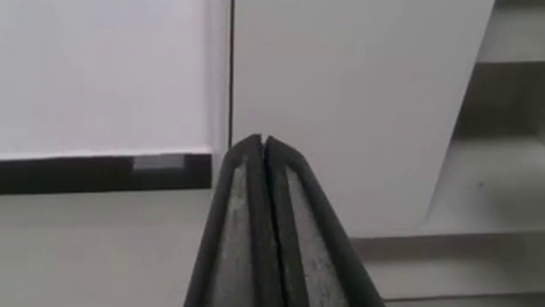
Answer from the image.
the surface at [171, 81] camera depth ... 29 inches.
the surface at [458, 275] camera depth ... 29 inches.
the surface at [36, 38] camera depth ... 26 inches.
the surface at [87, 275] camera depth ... 27 inches.
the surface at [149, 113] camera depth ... 29 inches.
